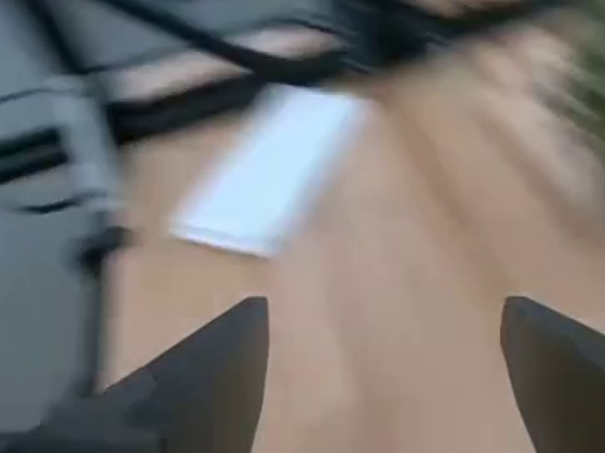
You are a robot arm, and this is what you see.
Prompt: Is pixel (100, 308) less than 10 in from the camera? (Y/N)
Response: N.

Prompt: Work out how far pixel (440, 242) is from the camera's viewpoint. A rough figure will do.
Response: 18 in.

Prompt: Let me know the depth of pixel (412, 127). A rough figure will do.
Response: 23 in.

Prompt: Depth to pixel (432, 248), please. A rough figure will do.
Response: 18 in.

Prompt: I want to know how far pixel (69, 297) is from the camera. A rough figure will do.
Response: 21 in.

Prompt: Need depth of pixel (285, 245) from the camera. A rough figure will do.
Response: 20 in.

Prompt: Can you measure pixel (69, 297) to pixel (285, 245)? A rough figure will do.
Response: 9 in.

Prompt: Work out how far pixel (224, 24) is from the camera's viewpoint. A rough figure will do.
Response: 34 in.

